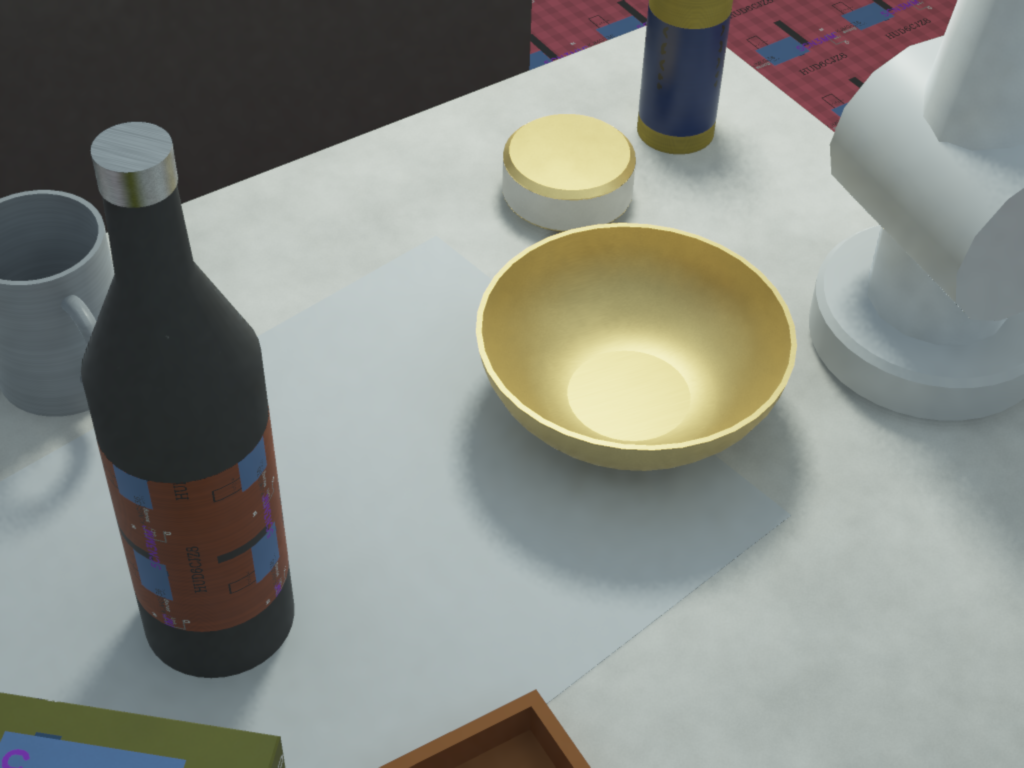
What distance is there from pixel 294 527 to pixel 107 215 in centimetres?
28.5

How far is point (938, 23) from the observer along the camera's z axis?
2.406 metres

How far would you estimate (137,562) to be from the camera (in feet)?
2.464

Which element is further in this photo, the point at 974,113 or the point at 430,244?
the point at 430,244

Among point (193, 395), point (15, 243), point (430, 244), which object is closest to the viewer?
point (193, 395)

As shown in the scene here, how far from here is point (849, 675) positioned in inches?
32.01

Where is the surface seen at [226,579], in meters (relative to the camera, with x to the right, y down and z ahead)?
(-0.131, 0.090, 0.750)

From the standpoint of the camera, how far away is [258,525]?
742mm

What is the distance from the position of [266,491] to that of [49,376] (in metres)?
0.221

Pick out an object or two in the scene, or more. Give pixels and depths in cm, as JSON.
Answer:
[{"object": "mug", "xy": [52, 305], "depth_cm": 86.0}, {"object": "bowl", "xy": [635, 344], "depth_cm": 96.2}]

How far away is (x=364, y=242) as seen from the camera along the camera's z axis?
40.40 inches

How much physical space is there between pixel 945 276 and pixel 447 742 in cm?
35.2

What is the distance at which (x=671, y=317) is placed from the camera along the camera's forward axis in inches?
38.00

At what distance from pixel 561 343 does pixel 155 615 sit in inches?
11.78

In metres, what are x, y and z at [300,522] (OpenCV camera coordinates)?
(-0.113, 0.074, 0.871)

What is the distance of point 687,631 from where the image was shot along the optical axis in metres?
0.829

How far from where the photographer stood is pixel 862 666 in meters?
0.817

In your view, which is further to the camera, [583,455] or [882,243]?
[882,243]
